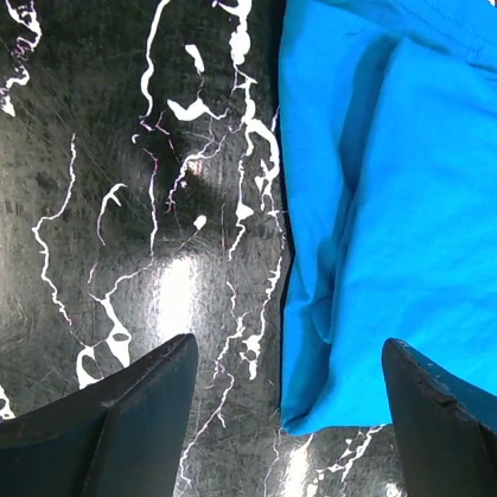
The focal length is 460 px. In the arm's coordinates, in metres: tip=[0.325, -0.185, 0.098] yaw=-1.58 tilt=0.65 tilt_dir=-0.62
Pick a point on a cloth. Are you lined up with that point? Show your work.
Cloth: pixel (479, 165)
Spot straight below the gripper: (220, 272)
Gap right in the image ≈ 0.121 m
Gap up in the image ≈ 0.051 m
Image right, in the arm's axes = (cos(yaw), sin(yaw)) = (cos(-1.58), sin(-1.58)) = (-0.009, -1.000)
Image up, in the arm's axes = (-sin(yaw), cos(yaw)) = (1.000, -0.009)
Move = gap right × image right + gap up × image up = 0.121 × (-0.009, -1.000) + 0.051 × (1.000, -0.009) = (0.050, -0.121) m
New position = tip + move = (0.325, -0.185) + (0.050, -0.121) = (0.375, -0.306) m
Length of the move = √(0.050² + (-0.121)²) = 0.131 m
Lined up (within 0.02 m)? 0.131 ≥ 0.02, so no
